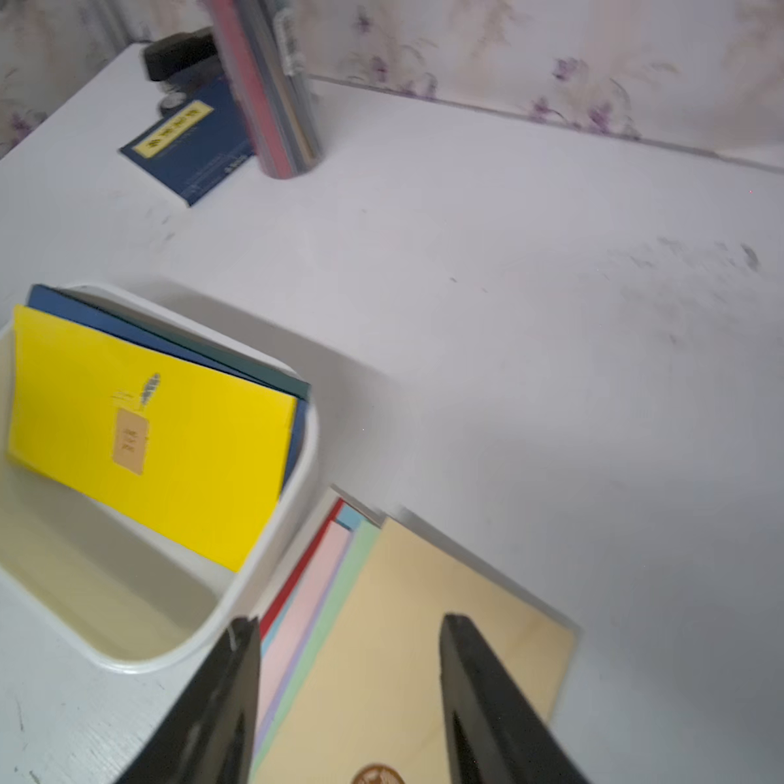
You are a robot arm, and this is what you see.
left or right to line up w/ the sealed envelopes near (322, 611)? Hmm, left.
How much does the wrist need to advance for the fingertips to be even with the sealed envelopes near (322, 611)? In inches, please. 4.4 inches forward.
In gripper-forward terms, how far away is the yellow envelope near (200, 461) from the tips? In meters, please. 0.152 meters from the fingertips.
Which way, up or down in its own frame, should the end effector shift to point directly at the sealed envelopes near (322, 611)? Shift down.
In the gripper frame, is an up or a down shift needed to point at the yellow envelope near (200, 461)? It's down.
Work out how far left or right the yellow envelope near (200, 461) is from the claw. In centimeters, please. Something like 8.5 centimeters to the left.
